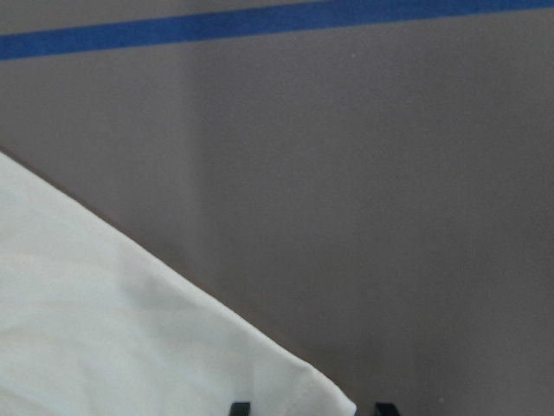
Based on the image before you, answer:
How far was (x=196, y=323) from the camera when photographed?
0.163 m

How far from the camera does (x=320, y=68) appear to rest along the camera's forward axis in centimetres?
15.4

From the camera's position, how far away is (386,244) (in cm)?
15.7

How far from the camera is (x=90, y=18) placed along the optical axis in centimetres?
16.1

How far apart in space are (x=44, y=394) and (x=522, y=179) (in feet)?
0.702

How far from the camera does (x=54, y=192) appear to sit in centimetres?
16.6

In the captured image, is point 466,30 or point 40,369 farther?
point 40,369

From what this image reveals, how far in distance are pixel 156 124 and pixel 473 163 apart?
12.5cm

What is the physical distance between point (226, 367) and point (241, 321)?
0.80 inches

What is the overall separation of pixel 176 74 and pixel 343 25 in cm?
6.8

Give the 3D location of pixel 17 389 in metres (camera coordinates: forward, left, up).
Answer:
(0.173, 0.113, -0.079)

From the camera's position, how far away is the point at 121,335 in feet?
0.548

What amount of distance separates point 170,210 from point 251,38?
7.5 cm

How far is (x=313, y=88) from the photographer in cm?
15.5

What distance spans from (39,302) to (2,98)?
8.7cm

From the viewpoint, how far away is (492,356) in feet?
0.512

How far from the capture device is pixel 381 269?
0.517ft

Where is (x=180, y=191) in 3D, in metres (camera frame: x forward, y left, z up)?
(0.163, 0.040, 0.006)

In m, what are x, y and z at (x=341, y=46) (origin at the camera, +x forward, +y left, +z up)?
(0.152, -0.024, 0.061)
